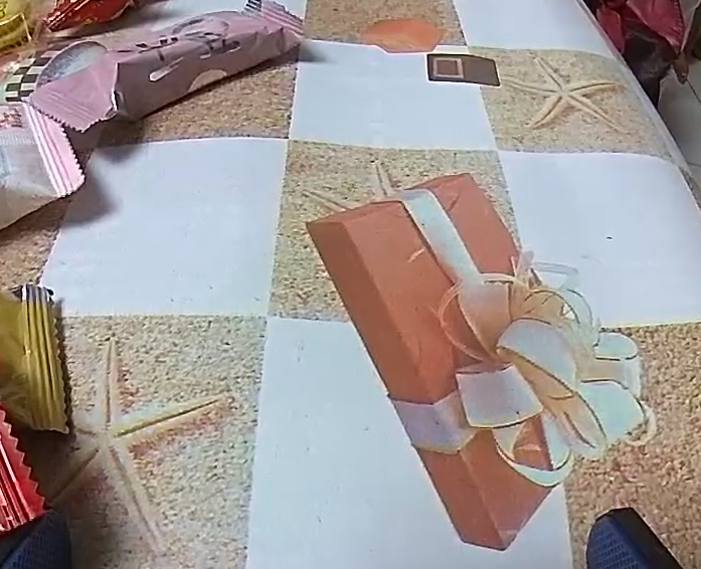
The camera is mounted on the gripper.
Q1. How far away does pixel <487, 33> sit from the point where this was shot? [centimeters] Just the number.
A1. 23.2

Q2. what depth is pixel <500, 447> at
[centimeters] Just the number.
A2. 12.2

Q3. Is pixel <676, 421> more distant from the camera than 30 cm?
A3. No

